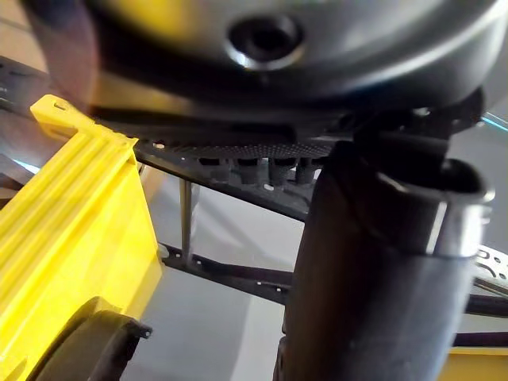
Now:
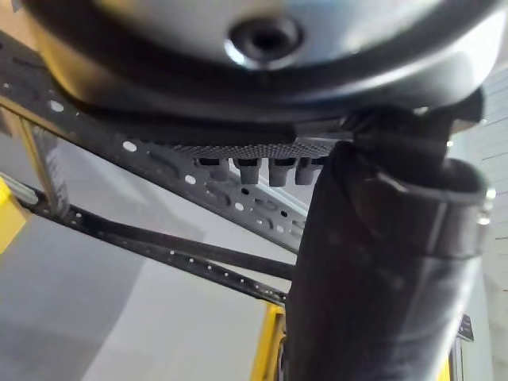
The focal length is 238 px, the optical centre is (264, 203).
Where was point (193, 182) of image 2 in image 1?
hidden
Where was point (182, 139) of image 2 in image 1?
on the gripper
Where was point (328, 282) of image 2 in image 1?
on the gripper
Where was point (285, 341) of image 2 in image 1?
on the gripper
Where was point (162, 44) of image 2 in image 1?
on the gripper
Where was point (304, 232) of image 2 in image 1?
on the gripper
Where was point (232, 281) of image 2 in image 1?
hidden
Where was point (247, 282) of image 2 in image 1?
hidden
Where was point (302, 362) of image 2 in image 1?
on the gripper
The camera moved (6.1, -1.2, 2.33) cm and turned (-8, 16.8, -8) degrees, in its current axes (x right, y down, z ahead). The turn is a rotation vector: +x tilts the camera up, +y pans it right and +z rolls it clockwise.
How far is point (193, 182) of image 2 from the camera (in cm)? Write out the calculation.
In image 1: hidden, so can't triangulate
Depth by eye ≈ 26.7 cm
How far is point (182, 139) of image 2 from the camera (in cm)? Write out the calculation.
In image 1: it moves with the camera, so can't triangulate
Depth by eye ≈ 6.4 cm
